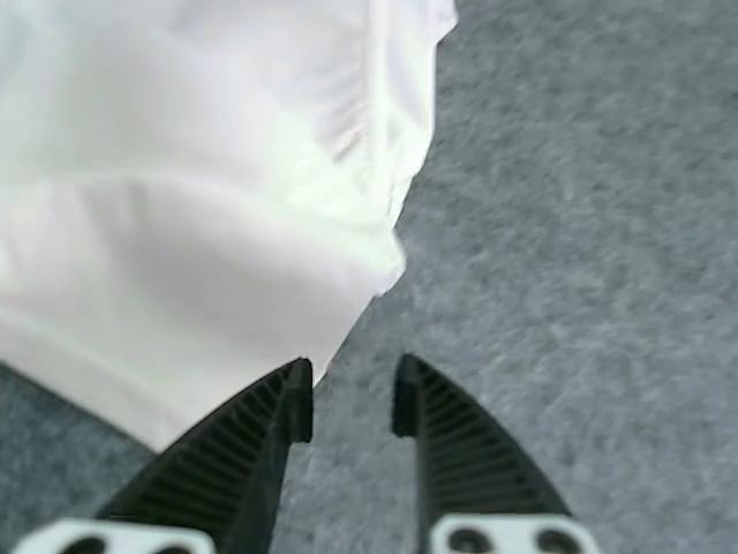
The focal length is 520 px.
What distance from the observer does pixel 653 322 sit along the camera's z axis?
18.3cm

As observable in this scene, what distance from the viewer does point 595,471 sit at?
6.72 inches

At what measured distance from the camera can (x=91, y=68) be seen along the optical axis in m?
0.188

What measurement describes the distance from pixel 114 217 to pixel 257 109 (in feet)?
0.201

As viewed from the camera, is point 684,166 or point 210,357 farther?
point 684,166

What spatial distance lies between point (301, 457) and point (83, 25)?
172 mm

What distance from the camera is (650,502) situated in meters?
0.169

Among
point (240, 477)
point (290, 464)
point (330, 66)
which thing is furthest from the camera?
point (330, 66)

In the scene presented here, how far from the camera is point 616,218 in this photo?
19.2cm

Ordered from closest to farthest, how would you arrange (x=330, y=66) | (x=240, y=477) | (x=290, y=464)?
1. (x=240, y=477)
2. (x=290, y=464)
3. (x=330, y=66)

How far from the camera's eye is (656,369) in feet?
0.589

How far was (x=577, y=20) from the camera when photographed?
21.2 cm

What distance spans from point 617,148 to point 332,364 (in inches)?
5.27

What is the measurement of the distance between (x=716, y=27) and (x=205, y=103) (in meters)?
0.209

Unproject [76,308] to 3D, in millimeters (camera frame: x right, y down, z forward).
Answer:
(-93, 12, 172)

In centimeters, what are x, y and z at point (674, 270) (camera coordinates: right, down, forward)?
(11.2, 0.0, 18.8)

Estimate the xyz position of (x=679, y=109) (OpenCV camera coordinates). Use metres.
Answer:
(0.124, -0.063, 0.205)

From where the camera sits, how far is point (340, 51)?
19.6 centimetres

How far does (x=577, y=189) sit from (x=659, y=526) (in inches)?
4.56

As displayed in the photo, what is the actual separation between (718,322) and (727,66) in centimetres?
10.7

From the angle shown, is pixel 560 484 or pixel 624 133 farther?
pixel 624 133

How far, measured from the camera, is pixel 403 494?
16.7 centimetres
